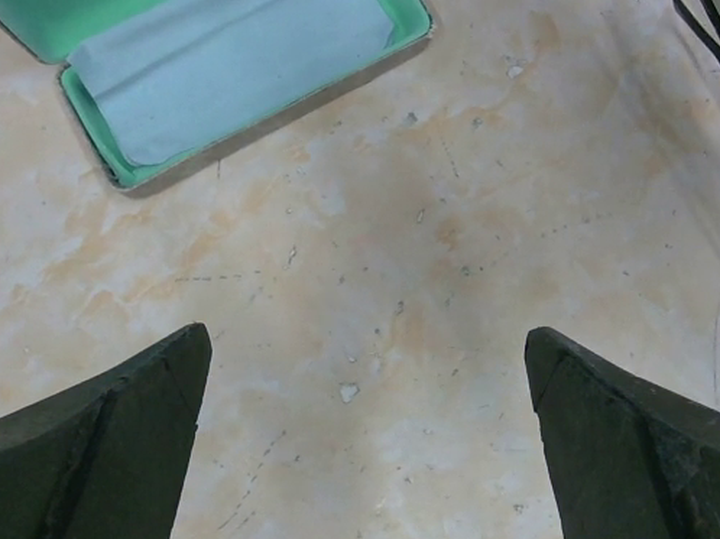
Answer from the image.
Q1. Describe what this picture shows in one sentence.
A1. A green open box lined with a light blue sheet sits on a worn, marbled beige surface, with two dark gripper fingers in the foreground.

Q2. In terms of distance to the camera, which is greater: pixel column 113, row 425 or pixel column 454, row 16?
A2. Pixel column 454, row 16 sits farther back.

Q3. camera to the light blue cloth at column 227, row 45 distance pls
A3. 25.6 centimetres.

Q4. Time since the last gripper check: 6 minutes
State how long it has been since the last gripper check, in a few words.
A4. 6 minutes.

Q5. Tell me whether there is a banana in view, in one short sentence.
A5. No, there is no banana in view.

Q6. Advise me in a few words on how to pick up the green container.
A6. Grip a side wall gently.

